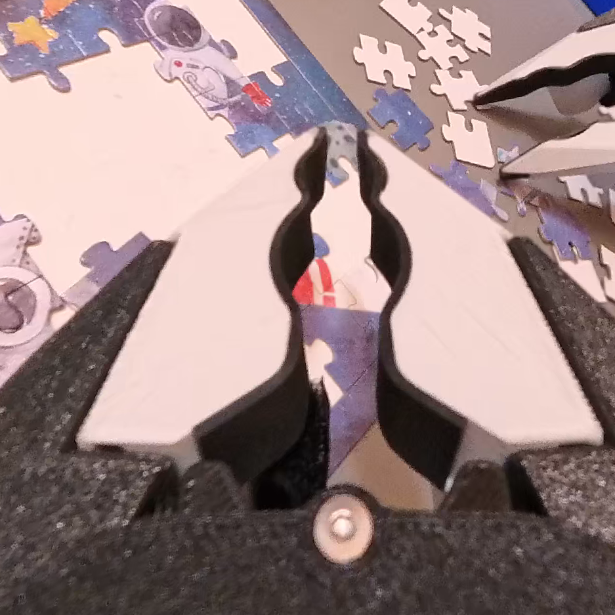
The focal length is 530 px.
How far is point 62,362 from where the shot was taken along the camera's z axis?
79 millimetres

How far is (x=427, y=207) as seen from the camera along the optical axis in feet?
0.33

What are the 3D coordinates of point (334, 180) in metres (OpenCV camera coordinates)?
(0.012, -0.057, 0.221)

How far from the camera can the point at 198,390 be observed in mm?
74

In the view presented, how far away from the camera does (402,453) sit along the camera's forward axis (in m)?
0.08

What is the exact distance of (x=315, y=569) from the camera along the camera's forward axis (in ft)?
0.18

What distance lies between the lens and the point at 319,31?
24.4 centimetres

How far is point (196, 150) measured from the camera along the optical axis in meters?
0.20

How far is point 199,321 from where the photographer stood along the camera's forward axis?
8.3cm

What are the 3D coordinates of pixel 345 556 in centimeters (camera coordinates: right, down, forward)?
(0.4, 2.3, 5.9)

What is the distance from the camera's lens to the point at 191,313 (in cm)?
8.4

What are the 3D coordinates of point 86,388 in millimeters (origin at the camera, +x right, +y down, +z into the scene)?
(-28, 9, 76)
